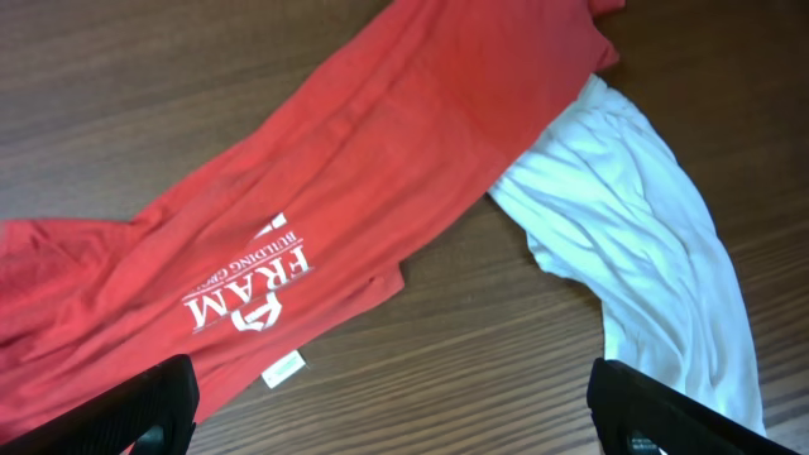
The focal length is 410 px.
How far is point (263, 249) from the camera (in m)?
0.341
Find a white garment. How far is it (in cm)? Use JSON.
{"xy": [632, 216], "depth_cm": 33.6}
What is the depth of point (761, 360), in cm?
32.6
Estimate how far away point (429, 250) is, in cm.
34.2
